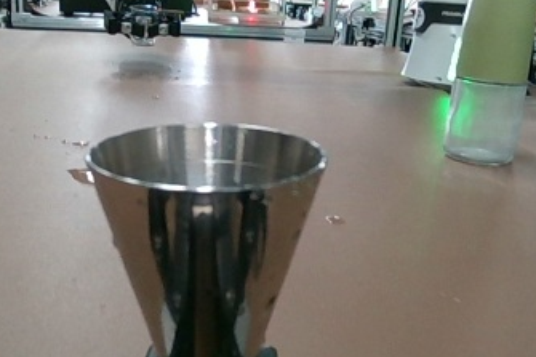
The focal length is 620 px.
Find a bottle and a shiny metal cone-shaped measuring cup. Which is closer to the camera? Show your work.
Bottle: pixel (495, 50), depth ≈ 60.1 cm
Shiny metal cone-shaped measuring cup: pixel (207, 202), depth ≈ 10.2 cm
Depths: 10.2 < 60.1
Closer to the camera: shiny metal cone-shaped measuring cup
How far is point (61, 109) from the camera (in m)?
0.751
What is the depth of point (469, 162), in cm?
63.5
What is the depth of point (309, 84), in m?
1.069
